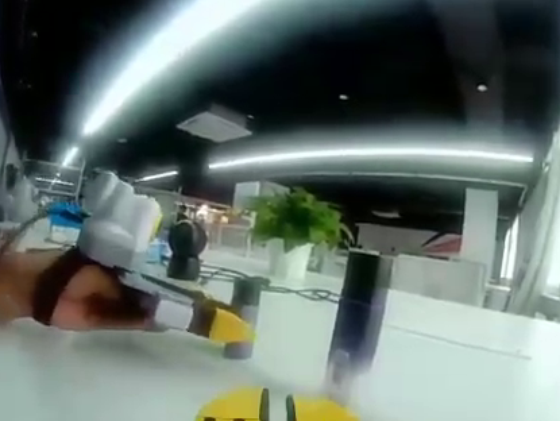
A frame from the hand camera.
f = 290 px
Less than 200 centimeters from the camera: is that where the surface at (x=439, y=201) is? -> no
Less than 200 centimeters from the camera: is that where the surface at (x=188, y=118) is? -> no
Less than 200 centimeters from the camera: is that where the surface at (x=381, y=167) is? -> no
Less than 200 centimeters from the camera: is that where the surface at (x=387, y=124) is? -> no
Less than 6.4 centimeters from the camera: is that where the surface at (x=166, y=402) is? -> no
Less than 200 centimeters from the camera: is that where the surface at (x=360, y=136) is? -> no
